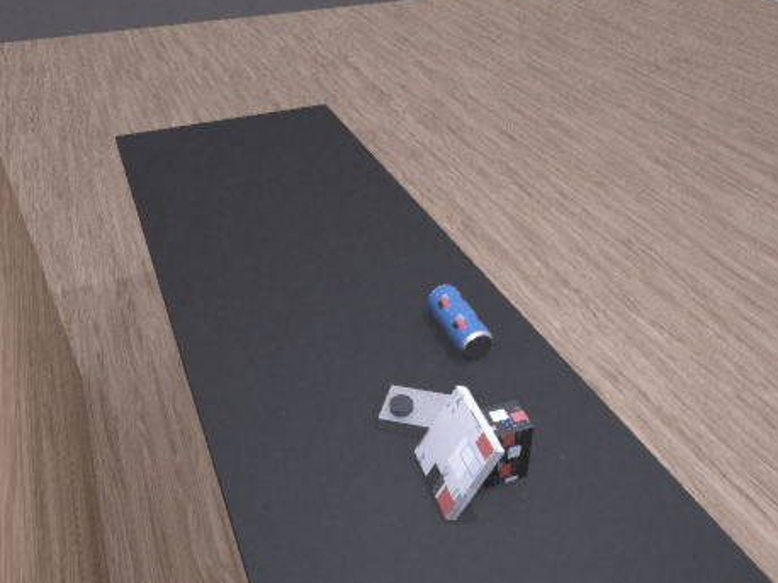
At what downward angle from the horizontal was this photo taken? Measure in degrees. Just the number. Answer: 35
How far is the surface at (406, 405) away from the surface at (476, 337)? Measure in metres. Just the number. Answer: 0.16
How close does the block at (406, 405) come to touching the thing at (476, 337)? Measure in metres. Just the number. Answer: 0.09
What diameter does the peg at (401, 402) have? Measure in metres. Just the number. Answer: 0.03
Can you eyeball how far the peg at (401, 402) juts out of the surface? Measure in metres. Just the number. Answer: 0.01
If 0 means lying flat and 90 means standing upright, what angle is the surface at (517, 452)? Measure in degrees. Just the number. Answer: 90
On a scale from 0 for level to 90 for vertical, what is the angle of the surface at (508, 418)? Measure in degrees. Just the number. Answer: 0
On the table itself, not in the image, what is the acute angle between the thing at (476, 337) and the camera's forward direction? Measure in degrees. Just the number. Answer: 19
